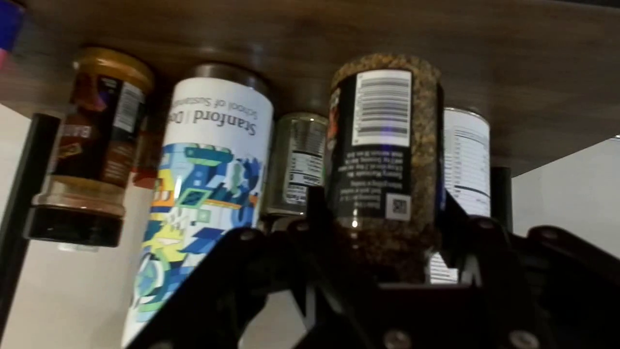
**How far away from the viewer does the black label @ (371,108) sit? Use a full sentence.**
The black label @ (371,108) sits 14.5 cm from the camera.

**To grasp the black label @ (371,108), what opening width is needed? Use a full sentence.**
To grasp the black label @ (371,108), the gripper must open about 3.5 cm.

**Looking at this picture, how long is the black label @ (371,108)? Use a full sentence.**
The estimated length of the black label @ (371,108) is 6.2 cm.

